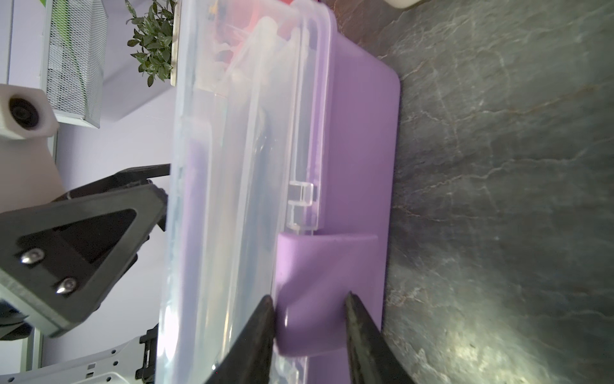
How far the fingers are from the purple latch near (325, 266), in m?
0.023 metres.
